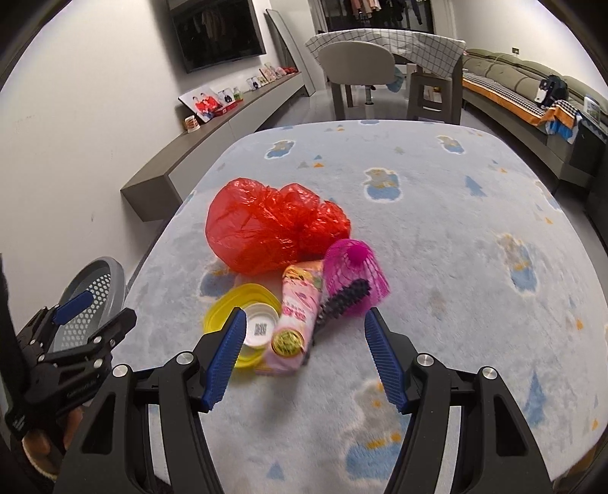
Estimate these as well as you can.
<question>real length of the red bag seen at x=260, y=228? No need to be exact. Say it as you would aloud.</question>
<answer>fifteen centimetres</answer>
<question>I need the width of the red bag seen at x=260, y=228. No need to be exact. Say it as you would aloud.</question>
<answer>eight centimetres</answer>
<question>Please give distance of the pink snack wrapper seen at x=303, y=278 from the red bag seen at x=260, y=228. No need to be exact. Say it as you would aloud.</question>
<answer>seven centimetres</answer>
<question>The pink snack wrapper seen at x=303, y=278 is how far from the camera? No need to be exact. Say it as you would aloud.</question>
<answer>nineteen centimetres</answer>
